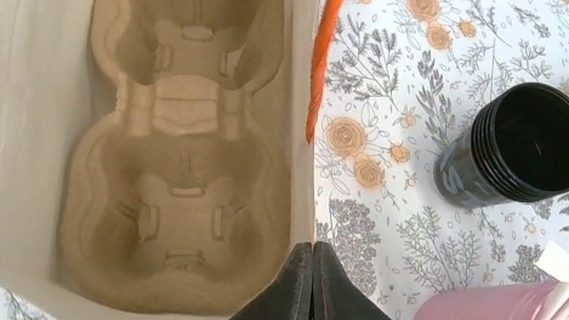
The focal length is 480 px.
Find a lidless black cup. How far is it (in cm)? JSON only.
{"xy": [524, 150], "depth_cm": 41.9}
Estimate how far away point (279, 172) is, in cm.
24.4
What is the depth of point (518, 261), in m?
0.47
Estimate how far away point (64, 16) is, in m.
0.23
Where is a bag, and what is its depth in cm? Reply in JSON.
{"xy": [44, 41], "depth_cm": 21.2}
